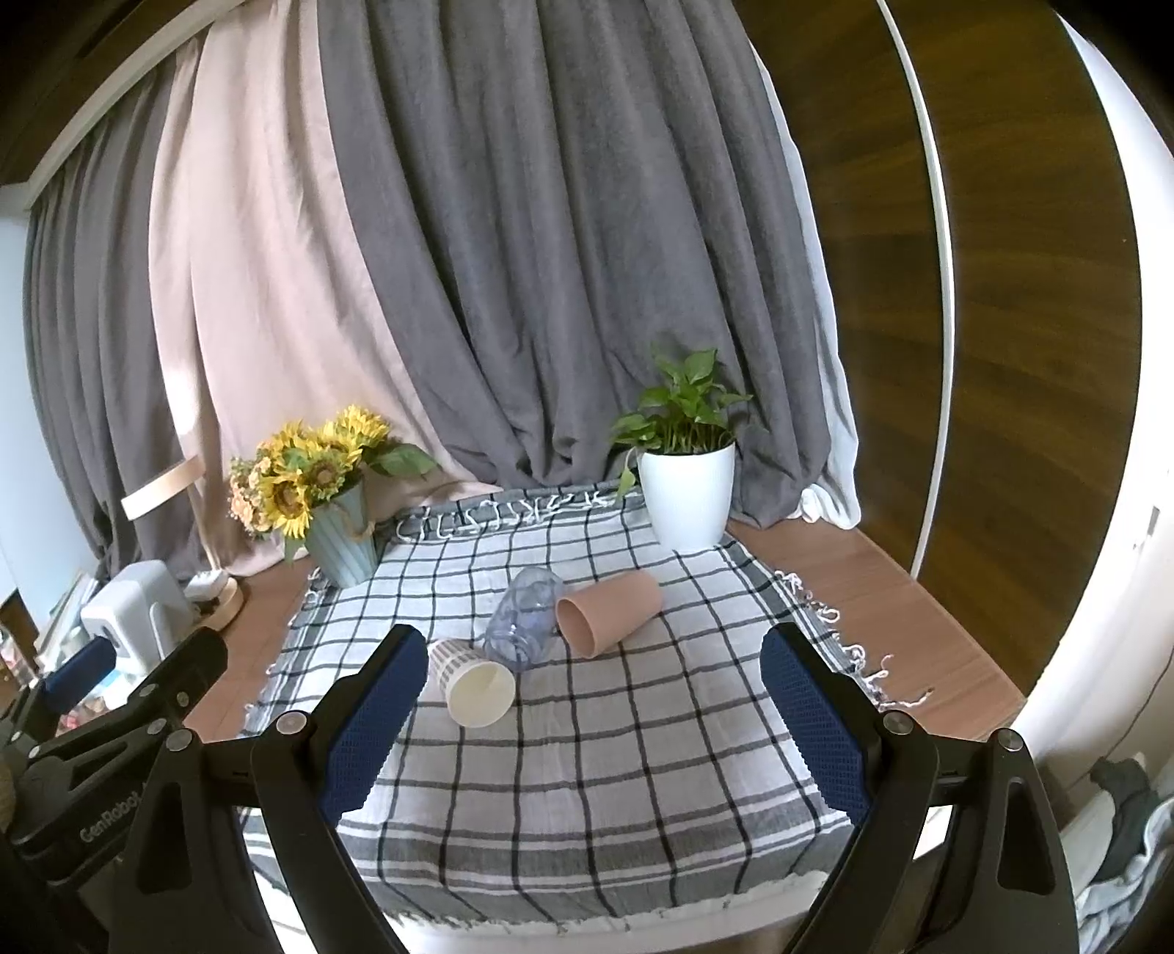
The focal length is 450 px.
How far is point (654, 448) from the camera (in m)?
0.603
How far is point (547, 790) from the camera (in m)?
0.337
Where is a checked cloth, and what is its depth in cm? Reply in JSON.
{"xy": [642, 780], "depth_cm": 33.6}
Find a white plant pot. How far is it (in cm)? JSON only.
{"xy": [687, 488], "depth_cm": 59.4}
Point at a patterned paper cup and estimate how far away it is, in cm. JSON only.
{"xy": [478, 687], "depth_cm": 40.2}
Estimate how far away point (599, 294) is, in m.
0.665
